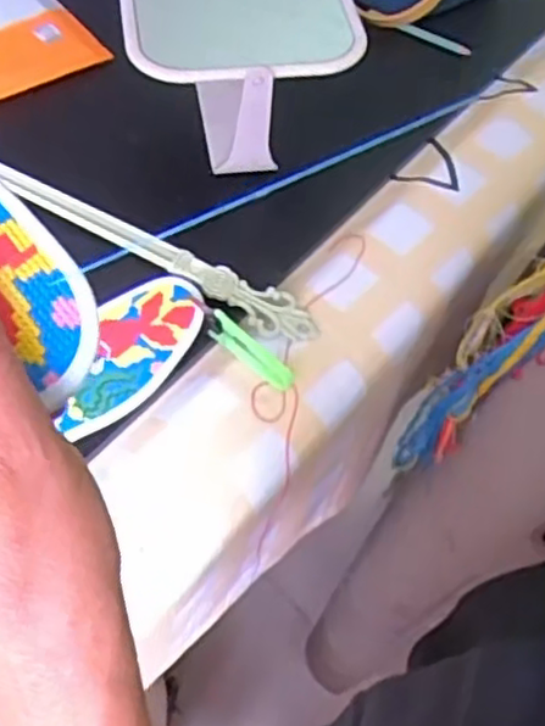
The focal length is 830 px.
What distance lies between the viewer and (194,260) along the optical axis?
0.58 meters

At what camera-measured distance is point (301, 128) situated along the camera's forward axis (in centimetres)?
72.8

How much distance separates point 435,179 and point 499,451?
0.22 meters

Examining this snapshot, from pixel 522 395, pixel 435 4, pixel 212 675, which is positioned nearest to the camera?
pixel 522 395

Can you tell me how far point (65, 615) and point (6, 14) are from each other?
674mm

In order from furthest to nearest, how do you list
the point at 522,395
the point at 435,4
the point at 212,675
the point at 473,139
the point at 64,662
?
the point at 212,675, the point at 435,4, the point at 473,139, the point at 522,395, the point at 64,662

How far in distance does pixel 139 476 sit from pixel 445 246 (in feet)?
0.95

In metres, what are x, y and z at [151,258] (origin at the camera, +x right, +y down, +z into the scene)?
(-0.087, -0.075, 0.584)

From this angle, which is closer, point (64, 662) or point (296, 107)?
point (64, 662)

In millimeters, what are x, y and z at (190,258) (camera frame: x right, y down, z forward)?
(-58, -74, 581)

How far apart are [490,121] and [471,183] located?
0.08m

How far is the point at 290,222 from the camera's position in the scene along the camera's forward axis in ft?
2.57

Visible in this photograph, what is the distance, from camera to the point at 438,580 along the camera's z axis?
2.562ft

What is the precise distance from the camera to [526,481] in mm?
658

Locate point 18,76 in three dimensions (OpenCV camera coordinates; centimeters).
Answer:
(-21.6, -24.4, 66.9)

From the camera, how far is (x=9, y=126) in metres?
0.65

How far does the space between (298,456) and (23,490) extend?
0.35 m

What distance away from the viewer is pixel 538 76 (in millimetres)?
774

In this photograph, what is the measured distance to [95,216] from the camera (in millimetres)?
588

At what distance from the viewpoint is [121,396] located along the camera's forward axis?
1.718 feet

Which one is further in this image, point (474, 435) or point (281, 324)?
point (474, 435)

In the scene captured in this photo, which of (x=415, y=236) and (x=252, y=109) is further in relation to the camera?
(x=415, y=236)

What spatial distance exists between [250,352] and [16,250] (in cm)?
32.3
